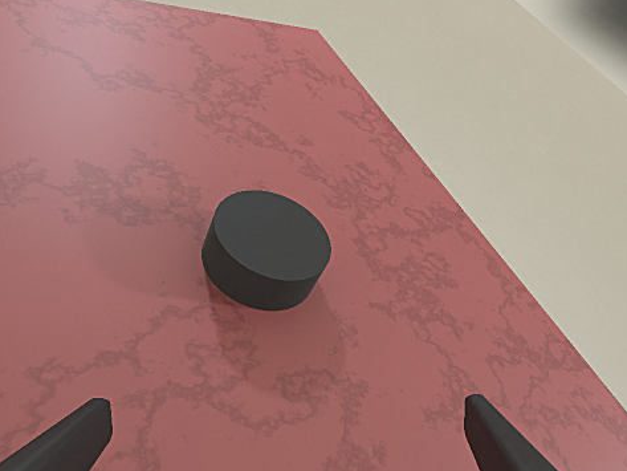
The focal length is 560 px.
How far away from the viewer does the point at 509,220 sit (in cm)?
221.4

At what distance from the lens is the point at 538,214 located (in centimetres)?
235.3

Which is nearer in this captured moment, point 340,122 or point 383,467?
point 383,467

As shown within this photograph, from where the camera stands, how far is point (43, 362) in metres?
0.188

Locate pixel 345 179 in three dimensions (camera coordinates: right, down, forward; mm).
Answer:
(19, -33, 333)

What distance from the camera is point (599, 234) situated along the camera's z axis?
2.450 m

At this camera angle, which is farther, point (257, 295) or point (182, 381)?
point (257, 295)

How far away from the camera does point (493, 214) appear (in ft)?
7.222

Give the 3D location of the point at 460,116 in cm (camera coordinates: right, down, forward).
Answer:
(73.4, -59.4, 275.3)

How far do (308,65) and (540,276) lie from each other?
71.82 inches

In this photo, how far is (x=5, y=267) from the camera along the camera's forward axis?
0.680 ft

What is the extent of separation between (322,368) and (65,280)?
0.105 m

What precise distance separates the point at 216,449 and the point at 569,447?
0.165m

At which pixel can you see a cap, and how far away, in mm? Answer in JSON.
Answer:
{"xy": [265, 250], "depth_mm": 234}

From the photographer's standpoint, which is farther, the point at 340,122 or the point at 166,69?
the point at 340,122

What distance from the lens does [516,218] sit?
2251mm

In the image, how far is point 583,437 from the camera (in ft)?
0.849

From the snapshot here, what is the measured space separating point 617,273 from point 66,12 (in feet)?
7.861
